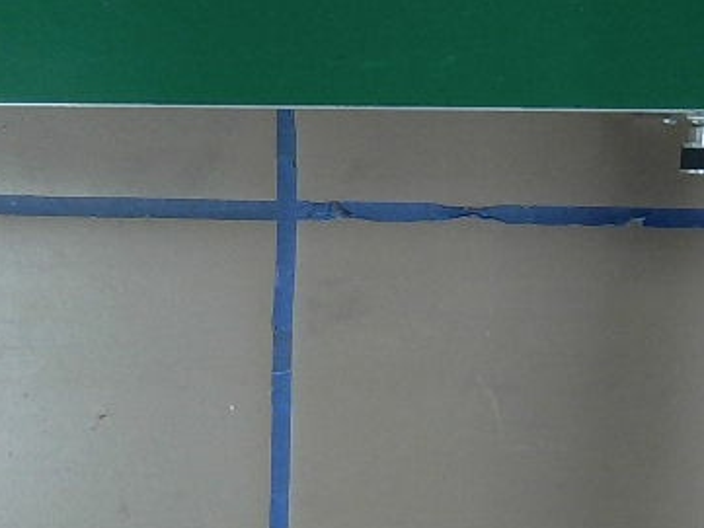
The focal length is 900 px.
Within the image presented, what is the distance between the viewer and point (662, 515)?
488mm

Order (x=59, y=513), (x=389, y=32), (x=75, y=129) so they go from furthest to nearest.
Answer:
(x=59, y=513) > (x=75, y=129) > (x=389, y=32)

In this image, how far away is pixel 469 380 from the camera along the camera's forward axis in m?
0.471

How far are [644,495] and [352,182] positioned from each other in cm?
23.0

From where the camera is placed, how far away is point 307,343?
464 millimetres

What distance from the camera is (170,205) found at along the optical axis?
1.472 ft

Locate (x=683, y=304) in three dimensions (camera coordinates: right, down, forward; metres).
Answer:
(0.171, 0.021, 0.472)

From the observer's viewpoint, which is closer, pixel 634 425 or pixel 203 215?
pixel 203 215

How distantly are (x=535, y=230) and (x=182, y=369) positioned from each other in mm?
194

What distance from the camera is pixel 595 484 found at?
0.484m

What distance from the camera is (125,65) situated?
1.205 feet

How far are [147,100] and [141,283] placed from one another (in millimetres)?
117

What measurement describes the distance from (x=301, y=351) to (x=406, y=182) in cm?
10.2

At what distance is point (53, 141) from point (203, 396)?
0.149 meters

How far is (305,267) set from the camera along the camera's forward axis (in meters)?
0.458

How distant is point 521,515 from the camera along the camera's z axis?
1.587 ft

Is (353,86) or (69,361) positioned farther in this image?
(69,361)

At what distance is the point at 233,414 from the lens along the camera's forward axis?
46.7cm

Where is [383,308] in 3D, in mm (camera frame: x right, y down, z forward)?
(16, 23, 463)

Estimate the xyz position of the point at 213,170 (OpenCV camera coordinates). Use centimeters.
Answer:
(-6.9, -4.7, 44.7)

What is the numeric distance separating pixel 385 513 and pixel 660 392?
6.22 inches

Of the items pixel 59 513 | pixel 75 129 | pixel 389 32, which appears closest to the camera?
pixel 389 32
